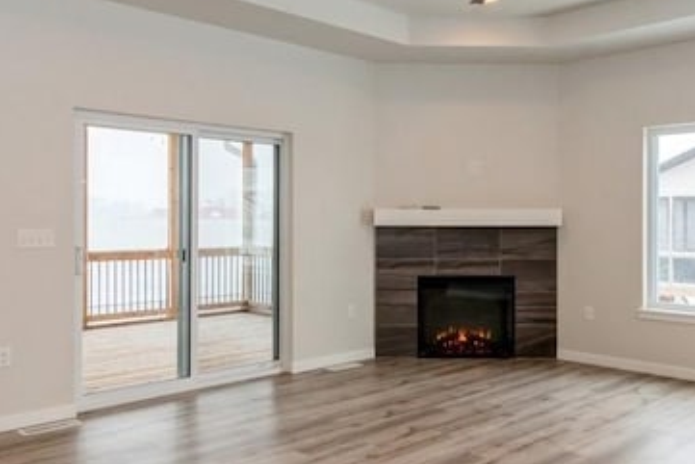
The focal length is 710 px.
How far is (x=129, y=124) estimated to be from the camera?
516 cm

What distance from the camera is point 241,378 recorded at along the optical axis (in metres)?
5.80

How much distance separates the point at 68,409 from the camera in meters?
4.77

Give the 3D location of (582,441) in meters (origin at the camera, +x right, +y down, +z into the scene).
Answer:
(1.38, 1.23, 4.11)

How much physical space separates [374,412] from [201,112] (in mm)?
2551

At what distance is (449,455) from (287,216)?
280 cm

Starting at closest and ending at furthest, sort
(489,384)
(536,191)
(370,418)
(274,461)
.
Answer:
(274,461) < (370,418) < (489,384) < (536,191)

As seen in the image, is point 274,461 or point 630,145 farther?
point 630,145

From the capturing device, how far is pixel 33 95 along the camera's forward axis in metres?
4.60

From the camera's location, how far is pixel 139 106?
5.08 metres

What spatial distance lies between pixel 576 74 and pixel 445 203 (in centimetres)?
170

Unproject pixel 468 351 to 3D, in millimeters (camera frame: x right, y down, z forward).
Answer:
(1155, 1128, 6689)

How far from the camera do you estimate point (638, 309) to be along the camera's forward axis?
601 centimetres

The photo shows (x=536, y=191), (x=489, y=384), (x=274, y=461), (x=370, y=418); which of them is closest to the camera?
(x=274, y=461)

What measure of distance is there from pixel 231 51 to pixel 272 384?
2627 mm

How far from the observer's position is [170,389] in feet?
17.7

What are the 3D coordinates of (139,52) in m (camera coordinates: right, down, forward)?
(-1.45, -1.26, 5.06)

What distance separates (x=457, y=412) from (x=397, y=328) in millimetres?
1961

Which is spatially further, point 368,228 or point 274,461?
point 368,228

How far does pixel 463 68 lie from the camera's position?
6.59 metres

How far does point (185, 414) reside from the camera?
4.79 m

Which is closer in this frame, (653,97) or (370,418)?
(370,418)

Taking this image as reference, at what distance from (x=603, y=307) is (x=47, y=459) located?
4.56m
